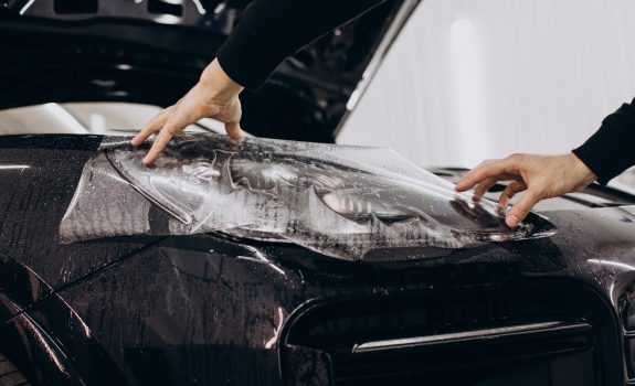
Prompt: What depth does the camera see the protective film at column 282, row 196 at?
Response: approximately 108.0 centimeters

